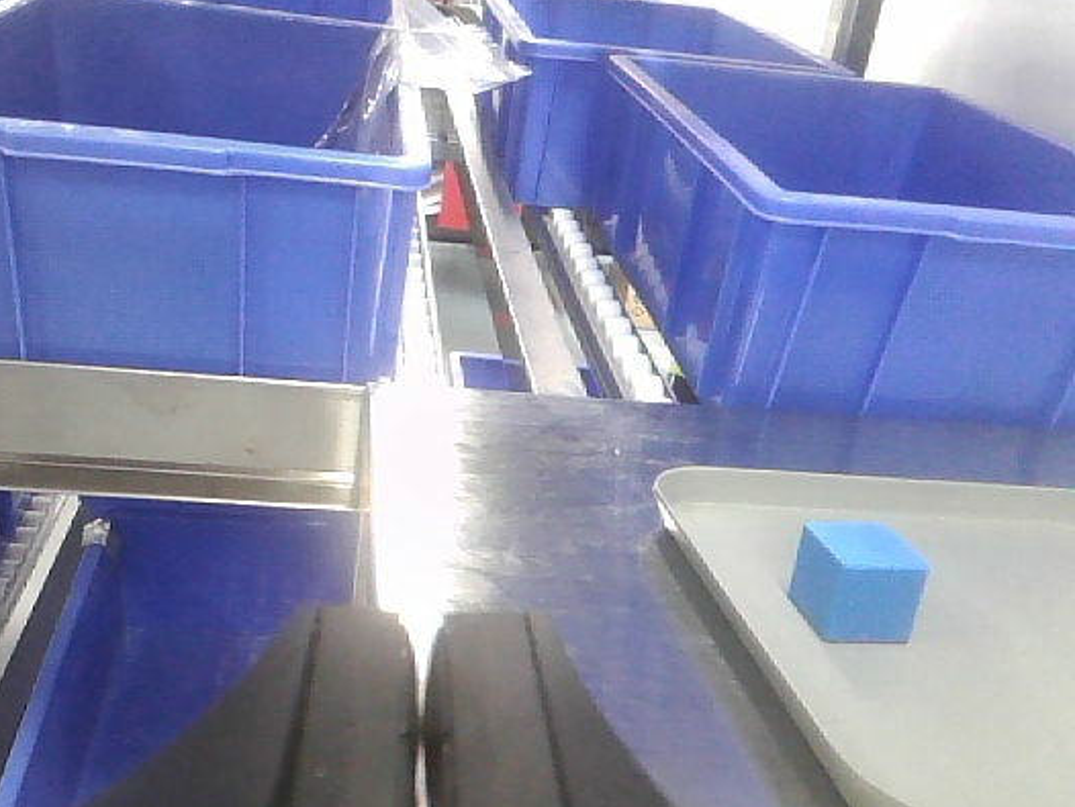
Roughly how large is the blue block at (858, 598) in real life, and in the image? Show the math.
True span ≈ 4.8 cm
Edge pixels: (858, 521), (858, 642)
Apparent span = 642 - 521 = 121 px
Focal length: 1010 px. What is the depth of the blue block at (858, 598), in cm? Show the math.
Depth = focal length · true span / apparent span = 1010 · 4.8 / 121 = 40.1 cm
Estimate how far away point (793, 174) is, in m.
0.984
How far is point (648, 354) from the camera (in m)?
0.754
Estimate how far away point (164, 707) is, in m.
1.131
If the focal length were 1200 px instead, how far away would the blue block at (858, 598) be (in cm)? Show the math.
Depth = focal length · true span / apparent span = 1200 · 4.8 / 121 = 47.6 cm
